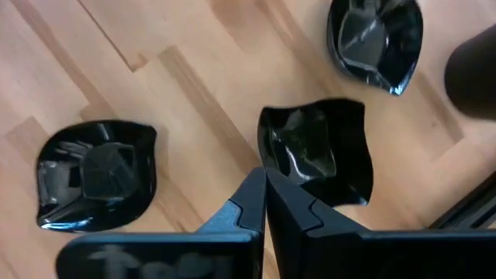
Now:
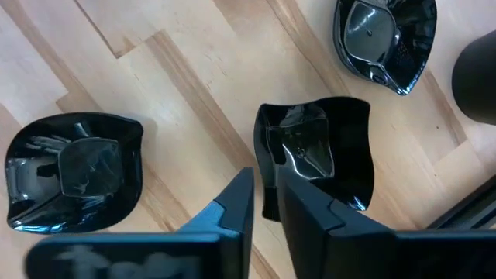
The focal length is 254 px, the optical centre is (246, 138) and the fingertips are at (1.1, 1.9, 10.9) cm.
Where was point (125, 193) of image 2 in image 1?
[141, 195]
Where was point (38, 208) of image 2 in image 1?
[64, 209]
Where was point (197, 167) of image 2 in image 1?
[205, 169]
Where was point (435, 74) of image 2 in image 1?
[428, 75]
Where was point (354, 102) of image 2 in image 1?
[349, 103]
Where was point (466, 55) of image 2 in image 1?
[457, 55]
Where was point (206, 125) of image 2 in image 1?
[213, 129]
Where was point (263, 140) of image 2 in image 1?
[267, 141]
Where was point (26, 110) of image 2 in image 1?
[52, 120]
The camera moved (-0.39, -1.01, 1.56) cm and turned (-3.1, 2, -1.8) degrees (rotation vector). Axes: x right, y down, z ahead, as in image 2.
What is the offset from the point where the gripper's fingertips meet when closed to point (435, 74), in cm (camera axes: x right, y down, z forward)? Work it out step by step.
Match in image 1: (428, 75)
Lens distortion: small
Corrected for the turn = (428, 75) rotated by (3.1, -2, 1.8) degrees = (419, 68)
Disparity in x = 419 - 435 = -16 px
Pixels from centre = 419 - 246 = 173 px
Depth = (focal length · move right - pixels from centre · move ahead) / disparity = (254 · (-0.39) - 173 · 1.56) / (-16) = (-99.06 - 269.88) / (-16) = -368.94 / (-16) = 23.1 cm
Right of the camera ≈ 17.5 cm
Down from the camera ≈ -5.9 cm
From the fingertips = (right, down, depth) - fingertips = (17.5, -5.9, 23.1) - (1.1, 1.9, 10.9) = (16.4, -7.8, 12.2) cm
Between the fingers? no
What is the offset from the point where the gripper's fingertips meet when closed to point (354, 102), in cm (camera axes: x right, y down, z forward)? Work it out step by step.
Match in image 1: (349, 103)
Lens distortion: small
Corrected for the turn = (349, 103) rotated by (3.1, -2, 1.8) degrees = (341, 93)
Disparity in x = 341 - 354 = -13 px
Pixels from centre = 341 - 246 = 95 px
Depth = (focal length · move right - pixels from centre · move ahead) / disparity = (254 · (-0.39) - 95 · 1.56) / (-13) = (-99.06 - 148.2) / (-13) = -247.26 / (-13) = 19.0 cm
Right of the camera = (x - centre x) · depth / focal length = (354 - 246) · 19.0 / 254 = 8.1 cm
Down from the camera = (y - centre y) · depth / focal length = (102 - 138) · 19.0 / 254 = -2.7 cm
From the fingertips = (right, down, depth) - fingertips = (8.1, -2.7, 19.0) - (1.1, 1.9, 10.9) = (7.0, -4.6, 8.1) cm
Between the fingers? no
